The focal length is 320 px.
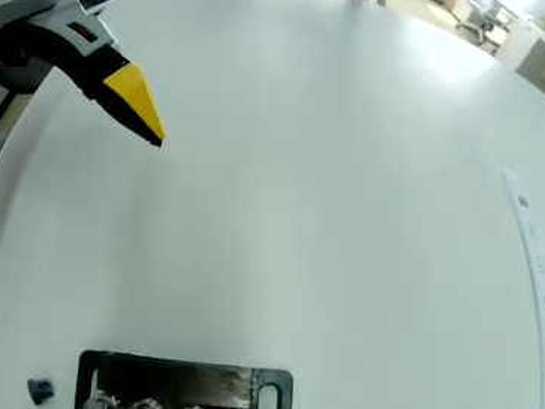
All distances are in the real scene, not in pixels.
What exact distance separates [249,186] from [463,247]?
8.04 inches

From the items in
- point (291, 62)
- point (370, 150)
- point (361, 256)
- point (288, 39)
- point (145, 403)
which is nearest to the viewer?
point (145, 403)

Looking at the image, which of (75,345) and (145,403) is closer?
(145,403)

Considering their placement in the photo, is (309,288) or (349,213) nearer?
(309,288)

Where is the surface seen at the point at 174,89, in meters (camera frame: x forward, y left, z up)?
(0.304, 0.095, 0.123)

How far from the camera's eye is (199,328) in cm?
18.6

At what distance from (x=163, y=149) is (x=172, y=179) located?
34mm

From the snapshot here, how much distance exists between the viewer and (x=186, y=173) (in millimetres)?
248

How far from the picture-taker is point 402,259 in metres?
0.240

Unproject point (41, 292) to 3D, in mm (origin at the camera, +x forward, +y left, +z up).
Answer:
(178, 166, -55)

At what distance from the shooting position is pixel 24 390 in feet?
0.455

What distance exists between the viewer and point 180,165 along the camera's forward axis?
0.251 m

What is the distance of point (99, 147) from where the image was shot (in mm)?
252

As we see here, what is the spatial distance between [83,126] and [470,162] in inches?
16.59

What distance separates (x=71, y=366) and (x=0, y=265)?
10.8 centimetres

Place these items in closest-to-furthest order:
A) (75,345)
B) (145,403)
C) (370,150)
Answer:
(145,403) → (75,345) → (370,150)

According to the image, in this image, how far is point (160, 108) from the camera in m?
0.286

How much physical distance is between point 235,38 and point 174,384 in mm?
395

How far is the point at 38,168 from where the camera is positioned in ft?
0.764

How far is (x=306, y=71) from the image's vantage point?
1.159 feet

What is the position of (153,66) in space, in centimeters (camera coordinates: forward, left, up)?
(32.4, 12.7, 16.5)

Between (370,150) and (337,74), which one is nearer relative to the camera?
(370,150)

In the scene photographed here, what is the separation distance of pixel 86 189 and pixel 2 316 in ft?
0.402
